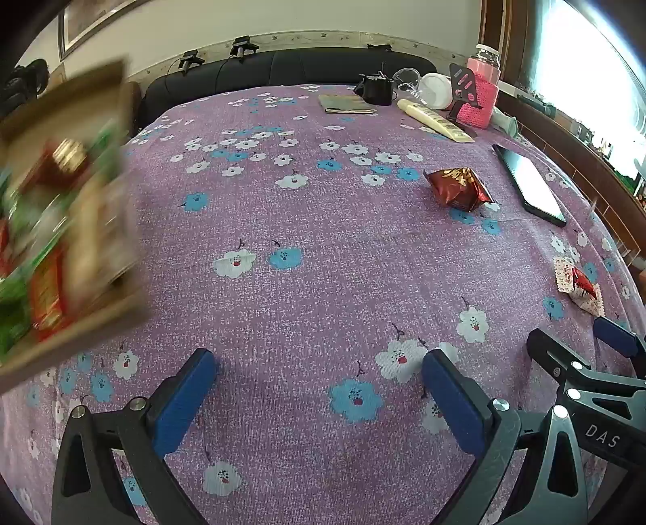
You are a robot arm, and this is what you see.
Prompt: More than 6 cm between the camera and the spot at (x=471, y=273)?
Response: Yes

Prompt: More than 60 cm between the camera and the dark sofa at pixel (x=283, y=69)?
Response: Yes

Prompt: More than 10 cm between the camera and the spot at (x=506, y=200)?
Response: Yes

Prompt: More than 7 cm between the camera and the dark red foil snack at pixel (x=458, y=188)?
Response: Yes

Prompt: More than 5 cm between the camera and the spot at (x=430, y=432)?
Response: Yes

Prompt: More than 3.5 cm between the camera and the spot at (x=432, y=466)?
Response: Yes

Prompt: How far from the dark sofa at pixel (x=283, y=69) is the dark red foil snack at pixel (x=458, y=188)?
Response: Around 133.8 cm

